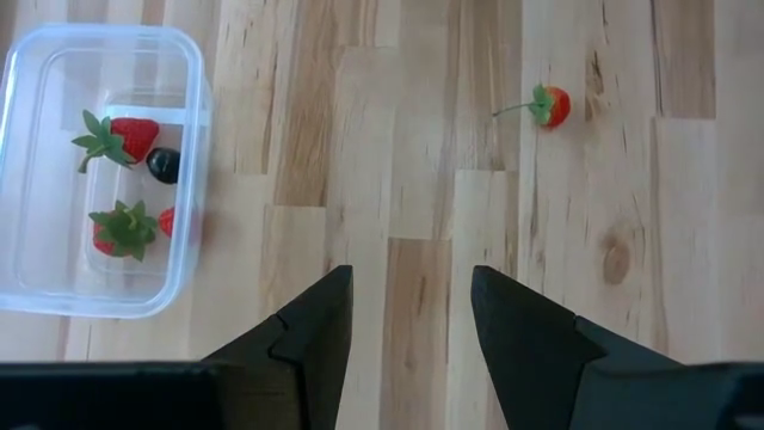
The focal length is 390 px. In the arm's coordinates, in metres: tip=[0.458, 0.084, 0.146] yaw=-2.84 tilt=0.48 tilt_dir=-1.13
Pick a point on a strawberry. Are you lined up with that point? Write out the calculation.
Strawberry: pixel (549, 106)
Spot straight below the gripper: (417, 276)
Offset right in the image ≈ 0.088 m
Offset up in the image ≈ 0.110 m
Image right, in the arm's axes = (cos(yaw), sin(yaw)) = (cos(-2.84), sin(-2.84)) = (-0.955, -0.297)
Image up, in the arm's axes = (-sin(yaw), cos(yaw)) = (0.297, -0.955)
Move = offset right × image right + offset up × image up = 0.088 × (-0.955, -0.297) + 0.110 × (0.297, -0.955) = (-0.051, -0.131) m
Target = tip + move = (0.458, 0.084) + (-0.051, -0.131) = (0.407, -0.047) m
Length of the move = √((-0.051)² + (-0.131)²) = 0.141 m
Lined up (within 0.02 m)? 0.141 ≥ 0.02, so no
